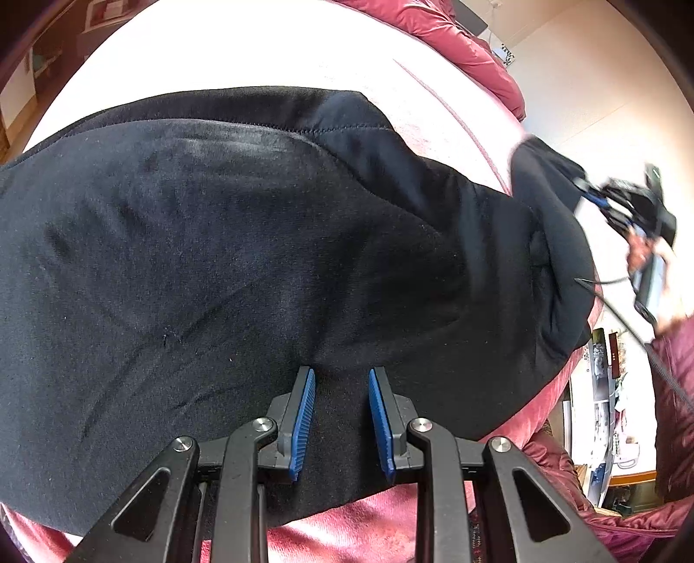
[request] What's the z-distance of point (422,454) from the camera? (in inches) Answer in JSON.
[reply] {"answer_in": 3}
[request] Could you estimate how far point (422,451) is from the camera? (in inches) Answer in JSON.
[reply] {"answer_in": 3}
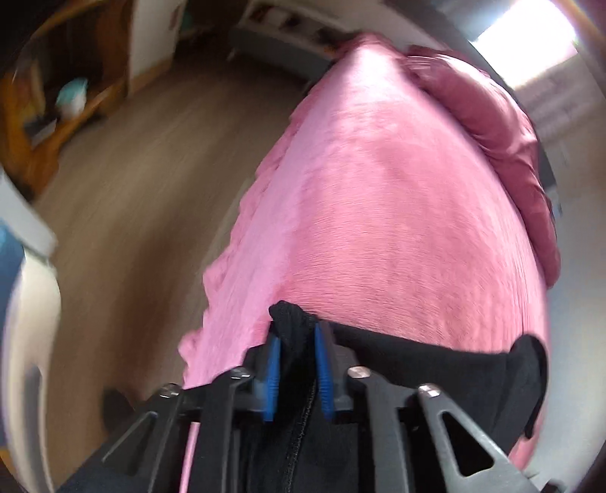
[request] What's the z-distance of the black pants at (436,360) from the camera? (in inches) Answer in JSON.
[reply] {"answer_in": 6}
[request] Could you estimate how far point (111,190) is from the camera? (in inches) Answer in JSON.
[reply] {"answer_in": 20}
